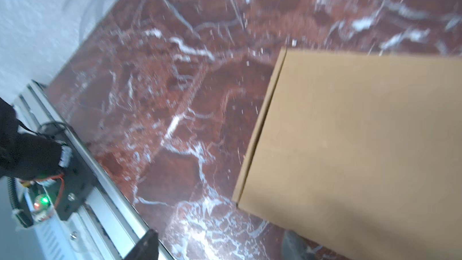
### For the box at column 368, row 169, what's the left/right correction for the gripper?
Just about 113 millimeters right.

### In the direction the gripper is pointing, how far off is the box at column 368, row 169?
52 millimeters more.

